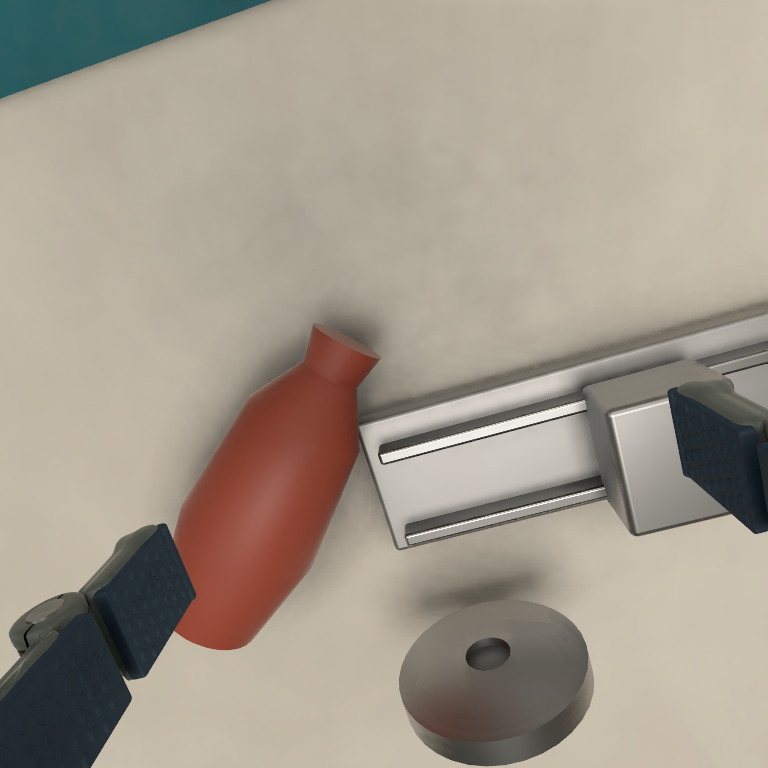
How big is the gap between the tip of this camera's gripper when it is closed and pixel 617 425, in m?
0.158

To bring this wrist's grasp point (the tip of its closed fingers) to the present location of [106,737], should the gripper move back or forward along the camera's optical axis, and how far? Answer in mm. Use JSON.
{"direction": "back", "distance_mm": 39}

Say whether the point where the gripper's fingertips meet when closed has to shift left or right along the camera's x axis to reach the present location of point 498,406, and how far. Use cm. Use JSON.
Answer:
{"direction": "right", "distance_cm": 5.5}

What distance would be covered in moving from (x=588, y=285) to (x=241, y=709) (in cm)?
35.9

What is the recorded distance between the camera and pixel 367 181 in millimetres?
329

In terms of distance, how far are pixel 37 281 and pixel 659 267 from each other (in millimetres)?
347

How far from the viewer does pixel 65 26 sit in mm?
989

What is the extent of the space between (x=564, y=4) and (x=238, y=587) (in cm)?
33.1

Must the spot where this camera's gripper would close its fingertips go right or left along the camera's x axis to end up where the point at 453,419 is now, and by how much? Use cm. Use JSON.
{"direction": "right", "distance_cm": 3.0}

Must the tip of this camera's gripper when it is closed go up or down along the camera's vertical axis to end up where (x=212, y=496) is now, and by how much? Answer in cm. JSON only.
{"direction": "down", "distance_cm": 2.6}

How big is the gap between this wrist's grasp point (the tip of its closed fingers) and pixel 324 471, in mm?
146

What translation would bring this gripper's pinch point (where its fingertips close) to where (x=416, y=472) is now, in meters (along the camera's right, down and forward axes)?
(0.010, 0.020, 0.188)

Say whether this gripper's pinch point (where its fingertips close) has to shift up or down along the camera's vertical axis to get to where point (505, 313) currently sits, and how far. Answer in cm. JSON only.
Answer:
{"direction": "up", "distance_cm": 7.0}

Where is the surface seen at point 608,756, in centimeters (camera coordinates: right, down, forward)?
(15.4, 25.5, 42.2)

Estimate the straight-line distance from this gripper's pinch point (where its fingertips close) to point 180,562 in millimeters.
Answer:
69

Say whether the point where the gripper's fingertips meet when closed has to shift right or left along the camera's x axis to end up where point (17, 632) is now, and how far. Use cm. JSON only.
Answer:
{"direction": "left", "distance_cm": 8.8}

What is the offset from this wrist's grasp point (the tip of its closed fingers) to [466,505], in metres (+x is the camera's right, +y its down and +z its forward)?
(0.039, 0.040, 0.193)

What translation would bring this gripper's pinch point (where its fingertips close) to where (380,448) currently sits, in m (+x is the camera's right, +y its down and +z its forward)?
(-0.011, 0.005, 0.177)

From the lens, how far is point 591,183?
0.324 meters

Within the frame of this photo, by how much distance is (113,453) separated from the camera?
1.236ft
